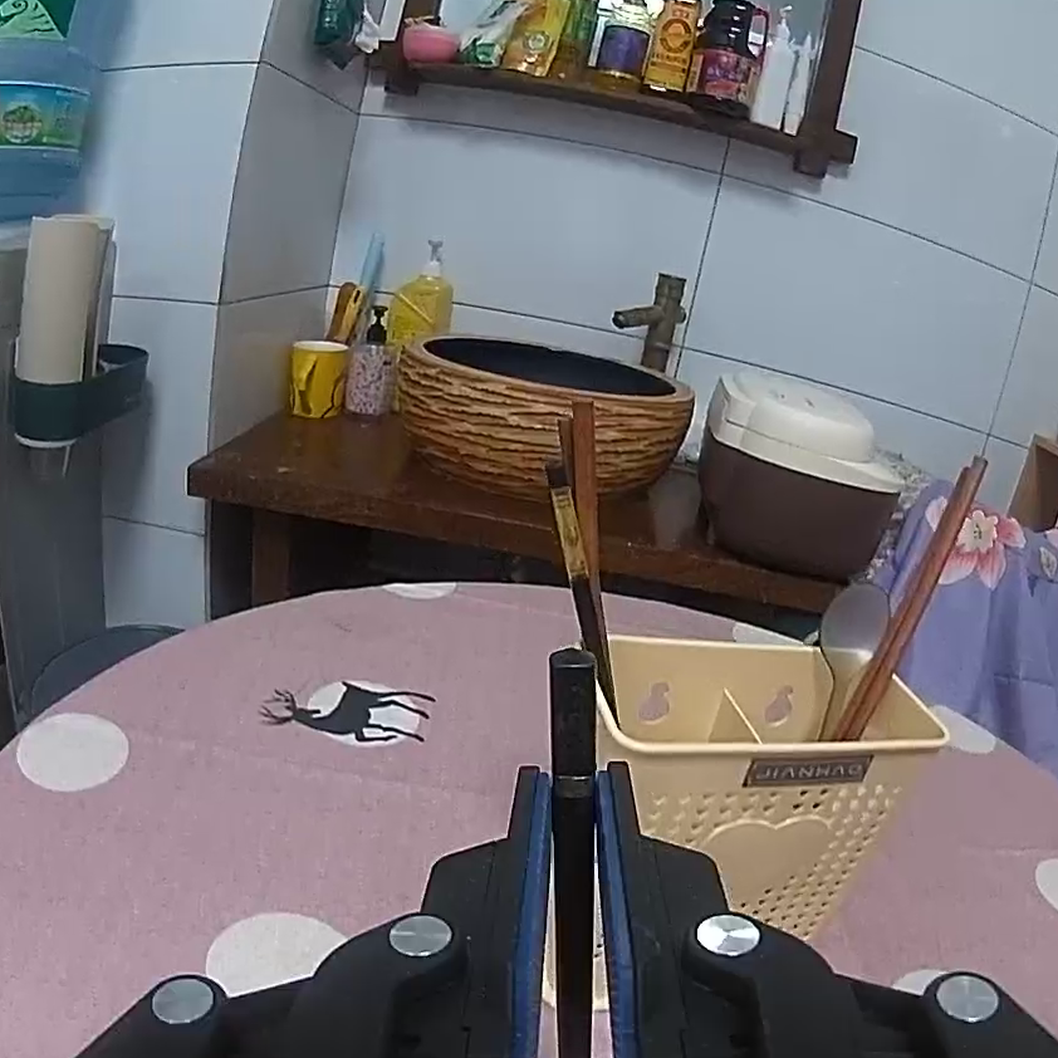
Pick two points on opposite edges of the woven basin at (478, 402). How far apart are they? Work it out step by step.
Physical span ≈ 34.1 cm
Edges: (397, 398), (679, 445)
Span in pixels = √((679 − 397)² + (445 − 398)²) = 286 px
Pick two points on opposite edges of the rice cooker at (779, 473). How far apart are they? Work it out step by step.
Physical span ≈ 22.8 cm
Edges: (700, 454), (897, 501)
Span in pixels = √((897 − 700)² + (501 − 454)²) = 203 px
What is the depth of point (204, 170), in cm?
72.2
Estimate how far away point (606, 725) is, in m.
0.238
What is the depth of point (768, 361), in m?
1.207
